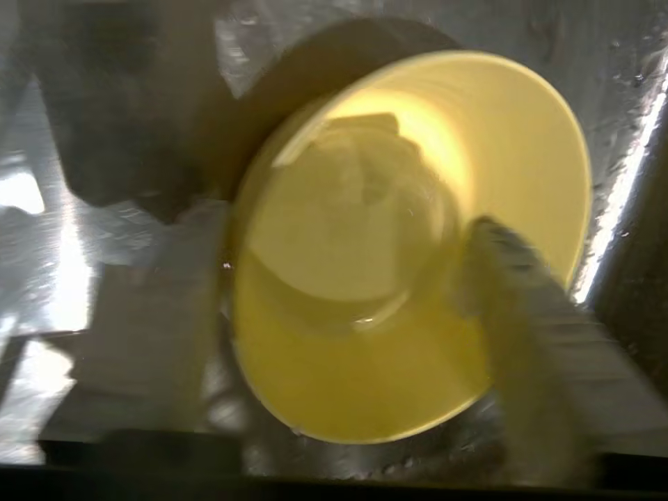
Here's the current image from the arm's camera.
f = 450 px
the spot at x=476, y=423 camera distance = 24.1 cm
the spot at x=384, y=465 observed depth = 22.2 cm
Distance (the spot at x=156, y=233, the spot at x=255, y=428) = 9.4 cm
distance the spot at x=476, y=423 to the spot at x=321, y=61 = 19.9 cm
